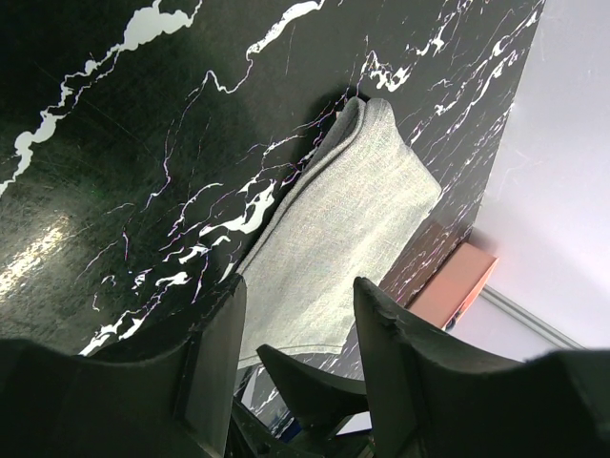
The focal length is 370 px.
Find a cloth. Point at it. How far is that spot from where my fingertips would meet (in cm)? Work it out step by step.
Where the fingertips would meet: pixel (301, 280), depth ≈ 14.9 cm
Cloth: pixel (363, 195), depth ≈ 31.6 cm
Forward = object depth - fingertip depth = 31.6 - 14.9 = 16.7 cm
Right of the fingertips ≈ 5.0 cm
Down from the fingertips ≈ -5.1 cm
Straight-line distance = √(forward² + right² + down²) = √(16.7² + 5.0² + (-5.1)²) = 18.2 cm
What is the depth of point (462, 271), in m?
0.831
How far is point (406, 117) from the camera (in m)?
0.322
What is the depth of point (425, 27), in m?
0.266
